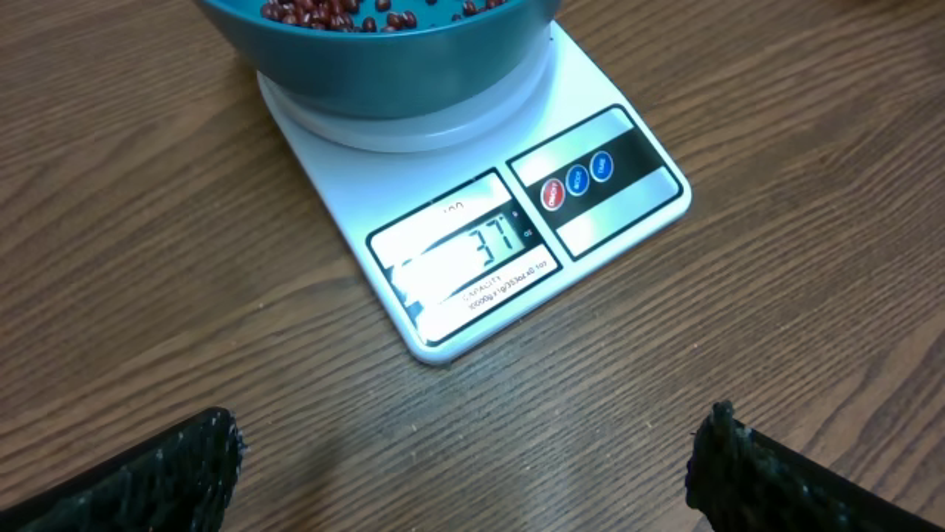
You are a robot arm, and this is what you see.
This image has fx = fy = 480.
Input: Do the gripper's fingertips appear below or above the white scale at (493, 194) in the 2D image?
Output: below
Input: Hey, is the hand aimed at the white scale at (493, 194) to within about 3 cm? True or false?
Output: true
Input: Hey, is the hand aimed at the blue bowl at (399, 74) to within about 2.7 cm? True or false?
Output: false
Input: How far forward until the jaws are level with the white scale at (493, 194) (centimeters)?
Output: about 13.6 cm
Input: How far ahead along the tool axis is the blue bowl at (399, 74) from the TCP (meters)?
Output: about 0.101 m
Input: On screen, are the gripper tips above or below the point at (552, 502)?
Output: above
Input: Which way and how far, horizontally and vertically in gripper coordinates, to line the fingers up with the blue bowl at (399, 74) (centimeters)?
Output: 2.4 cm left, then 6.0 cm up
